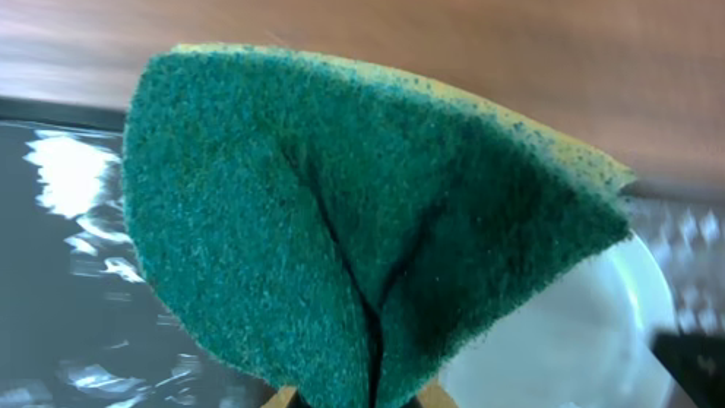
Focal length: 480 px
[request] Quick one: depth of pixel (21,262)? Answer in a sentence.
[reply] The z-distance from the camera to pixel (21,262) is 23.8 centimetres.
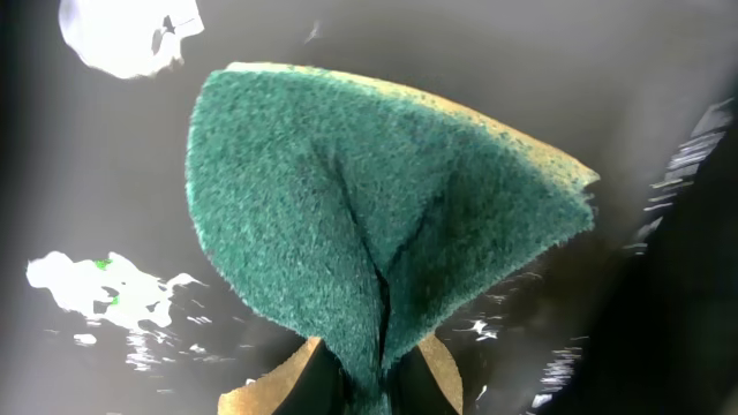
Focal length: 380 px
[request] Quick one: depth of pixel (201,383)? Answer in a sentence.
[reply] The z-distance from the camera to pixel (201,383) is 11.3 centimetres.
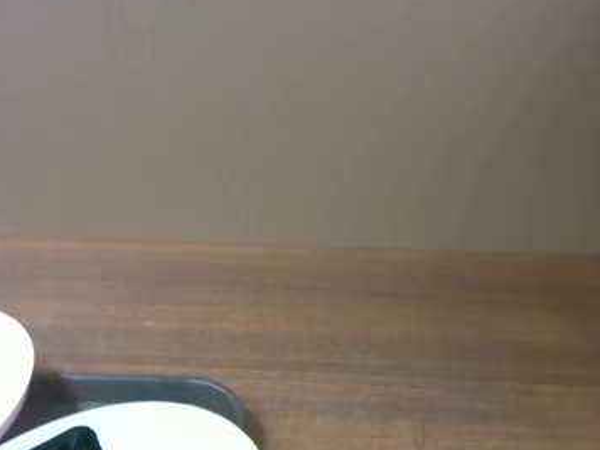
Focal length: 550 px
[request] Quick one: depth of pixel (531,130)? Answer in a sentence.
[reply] The z-distance from the camera to pixel (531,130) is 56.7 centimetres.
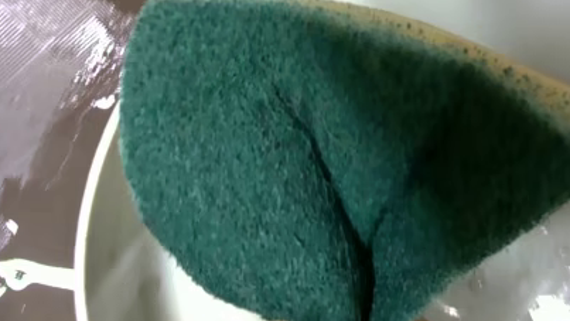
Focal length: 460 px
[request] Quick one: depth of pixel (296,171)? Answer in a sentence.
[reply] The z-distance from the camera to pixel (296,171) is 7.0 centimetres.
